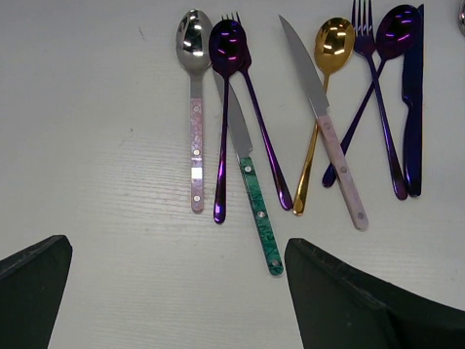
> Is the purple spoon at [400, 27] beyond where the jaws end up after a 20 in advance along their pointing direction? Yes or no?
No.
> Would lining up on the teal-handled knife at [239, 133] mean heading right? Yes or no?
Yes.
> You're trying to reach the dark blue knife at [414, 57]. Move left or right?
right
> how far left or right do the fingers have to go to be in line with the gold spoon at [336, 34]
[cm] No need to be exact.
right: 15
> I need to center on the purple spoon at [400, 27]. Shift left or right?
right
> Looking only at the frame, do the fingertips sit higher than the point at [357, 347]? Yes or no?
Yes.
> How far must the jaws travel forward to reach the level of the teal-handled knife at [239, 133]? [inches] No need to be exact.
8
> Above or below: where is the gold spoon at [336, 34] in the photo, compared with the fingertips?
Above.
